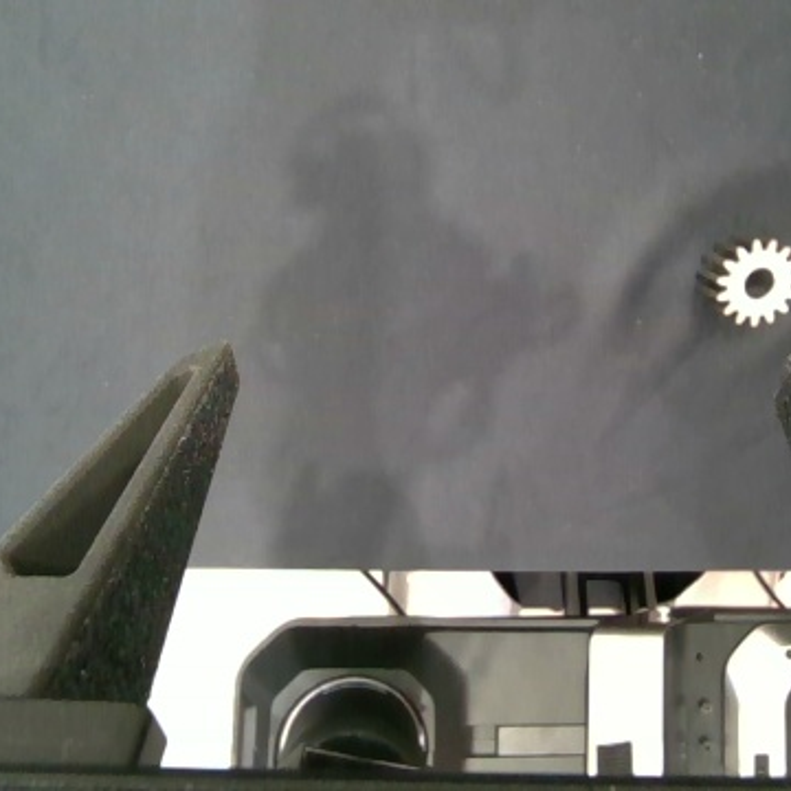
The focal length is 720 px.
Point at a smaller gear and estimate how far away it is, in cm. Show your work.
Position in the image: (748, 275)
Opposite edges: (746, 243), (756, 326)
Apparent span = √((756 − 746)² + (326 − 243)²) = 84 px
Actual span ≈ 4.0 cm
Depth = focal length × actual span ÷ apparent span = 720 × 4.0 ÷ 84 = 34.3 cm
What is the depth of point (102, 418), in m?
0.359
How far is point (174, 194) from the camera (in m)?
0.324
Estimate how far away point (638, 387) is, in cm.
37.8
